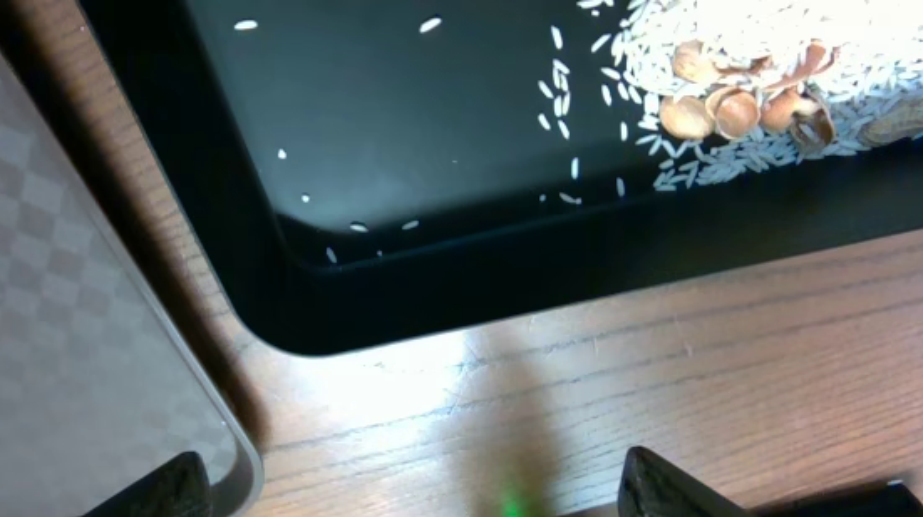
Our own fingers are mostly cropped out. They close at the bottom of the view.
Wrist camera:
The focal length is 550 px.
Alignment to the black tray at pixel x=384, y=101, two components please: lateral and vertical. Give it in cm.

0.7 to the left, 5.7 up

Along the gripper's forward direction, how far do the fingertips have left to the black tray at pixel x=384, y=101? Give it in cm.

11.2

